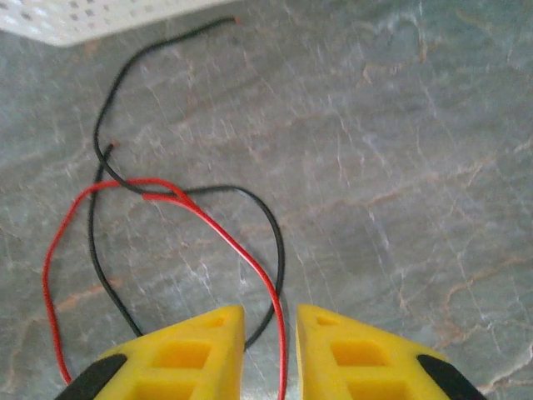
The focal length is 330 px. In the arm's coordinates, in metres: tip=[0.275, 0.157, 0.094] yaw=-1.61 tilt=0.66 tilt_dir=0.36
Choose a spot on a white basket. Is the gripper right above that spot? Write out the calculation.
White basket: pixel (58, 22)
Where the gripper would land: (315, 285)
Gap right in the image ~ -0.144 m
Gap up in the image ~ 0.151 m
Image right, in the arm's axes = (cos(yaw), sin(yaw)) = (cos(-1.61), sin(-1.61)) = (-0.039, -0.999)
Image up, in the arm's axes = (-sin(yaw), cos(yaw)) = (0.999, -0.039)
Move = gap right * image right + gap up * image up = -0.144 * (-0.039, -0.999) + 0.151 * (0.999, -0.039) = (0.156, 0.138) m
New position = tip + move = (0.275, 0.157) + (0.156, 0.138) = (0.431, 0.295) m
Length of the move = sqrt(0.156**2 + 0.138**2) = 0.208 m
Lined up (within 0.02 m)? 0.208 >= 0.02, so no
